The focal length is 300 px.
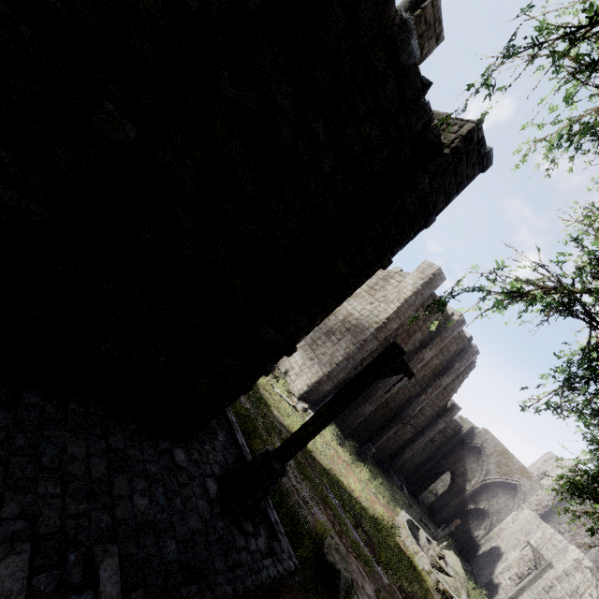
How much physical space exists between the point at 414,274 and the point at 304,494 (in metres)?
14.4

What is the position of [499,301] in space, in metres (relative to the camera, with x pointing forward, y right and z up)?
(3.62, 2.41, -0.03)

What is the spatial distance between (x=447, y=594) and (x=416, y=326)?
13.6 m

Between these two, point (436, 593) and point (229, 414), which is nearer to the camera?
point (229, 414)

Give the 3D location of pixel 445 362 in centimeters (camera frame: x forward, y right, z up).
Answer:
(2395, 1171, -505)

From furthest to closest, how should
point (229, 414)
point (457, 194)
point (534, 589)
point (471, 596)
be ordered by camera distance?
point (534, 589) > point (471, 596) > point (229, 414) > point (457, 194)

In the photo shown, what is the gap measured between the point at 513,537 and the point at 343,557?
26597 mm

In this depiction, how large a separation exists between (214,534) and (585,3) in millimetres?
8478

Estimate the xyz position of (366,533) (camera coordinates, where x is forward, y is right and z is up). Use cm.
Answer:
(1209, 270, -943)

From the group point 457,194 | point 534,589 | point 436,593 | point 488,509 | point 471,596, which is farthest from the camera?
point 488,509

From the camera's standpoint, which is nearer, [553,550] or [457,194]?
[457,194]

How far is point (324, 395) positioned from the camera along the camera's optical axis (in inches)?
803

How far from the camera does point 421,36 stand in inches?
367

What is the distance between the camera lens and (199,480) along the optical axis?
6043 mm

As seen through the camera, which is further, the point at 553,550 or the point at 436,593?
the point at 553,550

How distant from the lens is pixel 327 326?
22172mm

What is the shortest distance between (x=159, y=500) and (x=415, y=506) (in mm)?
26817

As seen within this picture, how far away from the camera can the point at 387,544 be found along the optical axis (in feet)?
41.9

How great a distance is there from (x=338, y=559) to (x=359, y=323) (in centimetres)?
1345

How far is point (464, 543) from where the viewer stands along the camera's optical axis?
2823 cm

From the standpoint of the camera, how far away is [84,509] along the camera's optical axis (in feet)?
13.2

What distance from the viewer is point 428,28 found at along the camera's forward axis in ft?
30.5

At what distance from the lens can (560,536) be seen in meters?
21.5
